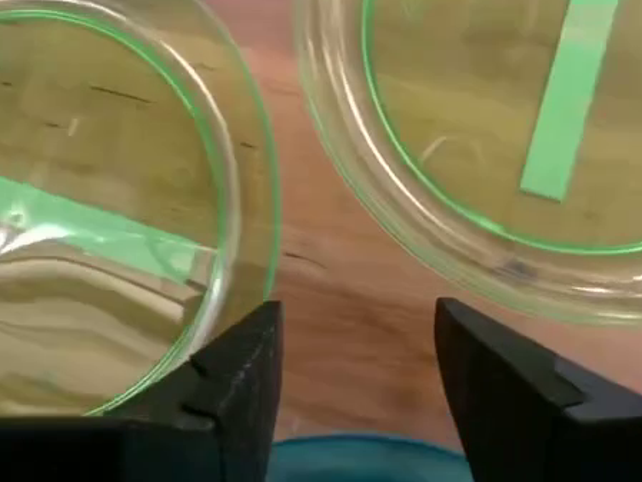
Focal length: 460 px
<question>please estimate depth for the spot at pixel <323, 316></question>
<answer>5.0 in</answer>
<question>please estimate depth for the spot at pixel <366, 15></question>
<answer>5.1 in</answer>
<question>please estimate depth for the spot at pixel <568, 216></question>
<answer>4.9 in</answer>
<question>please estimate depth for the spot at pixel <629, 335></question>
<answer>4.8 in</answer>
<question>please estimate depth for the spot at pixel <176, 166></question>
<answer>5.2 in</answer>
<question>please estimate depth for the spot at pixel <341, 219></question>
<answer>5.1 in</answer>
